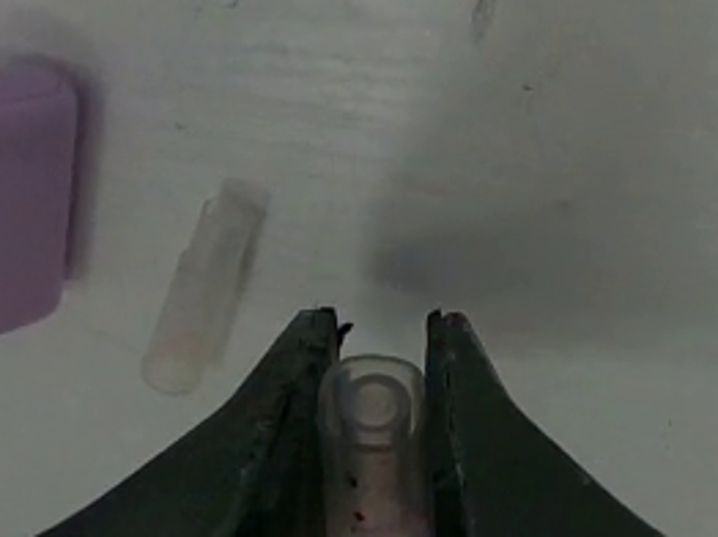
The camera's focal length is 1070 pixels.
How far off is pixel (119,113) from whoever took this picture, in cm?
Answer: 16.3cm.
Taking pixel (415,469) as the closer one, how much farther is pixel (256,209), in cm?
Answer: 3.5cm.
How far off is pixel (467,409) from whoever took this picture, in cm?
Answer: 10.4cm.
